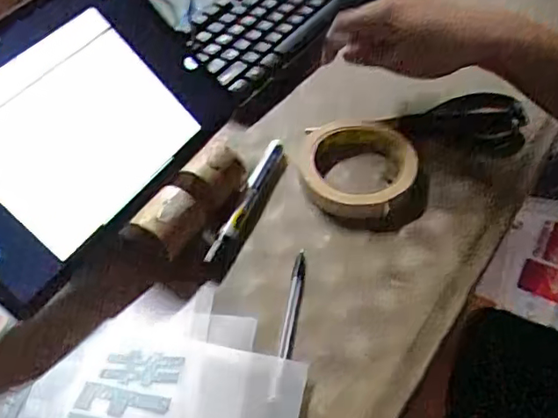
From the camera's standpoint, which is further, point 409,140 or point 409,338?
point 409,140

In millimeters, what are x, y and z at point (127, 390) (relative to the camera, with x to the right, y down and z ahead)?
(-97, 117, 376)

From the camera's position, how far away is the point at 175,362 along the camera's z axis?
392 mm

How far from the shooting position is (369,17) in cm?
49.3

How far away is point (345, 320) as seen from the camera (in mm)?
418

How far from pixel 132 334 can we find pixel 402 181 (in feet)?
0.811

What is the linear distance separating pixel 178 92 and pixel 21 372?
0.251 meters

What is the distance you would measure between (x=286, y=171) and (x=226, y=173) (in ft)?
0.186

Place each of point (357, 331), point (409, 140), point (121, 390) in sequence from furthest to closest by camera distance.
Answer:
point (409, 140)
point (357, 331)
point (121, 390)

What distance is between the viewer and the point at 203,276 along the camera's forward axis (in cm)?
43.7

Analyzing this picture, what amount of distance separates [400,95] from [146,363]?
35.8cm

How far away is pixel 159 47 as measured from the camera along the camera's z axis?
0.477 m

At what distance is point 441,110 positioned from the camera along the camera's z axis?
0.556 m

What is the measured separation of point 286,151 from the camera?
0.520 meters

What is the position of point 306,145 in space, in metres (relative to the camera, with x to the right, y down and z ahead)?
(0.024, -0.057, 0.527)

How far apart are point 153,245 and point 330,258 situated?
136 mm

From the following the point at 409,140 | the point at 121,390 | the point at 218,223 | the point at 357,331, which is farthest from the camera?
the point at 409,140

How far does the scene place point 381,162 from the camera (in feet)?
1.704

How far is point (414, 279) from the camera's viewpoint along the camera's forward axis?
0.443 metres

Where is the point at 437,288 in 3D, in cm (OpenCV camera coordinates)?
(11.8, 5.9, 43.8)

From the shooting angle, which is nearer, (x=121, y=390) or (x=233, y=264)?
(x=121, y=390)

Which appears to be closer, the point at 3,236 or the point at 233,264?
the point at 3,236

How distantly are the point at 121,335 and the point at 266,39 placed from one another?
13.28 inches
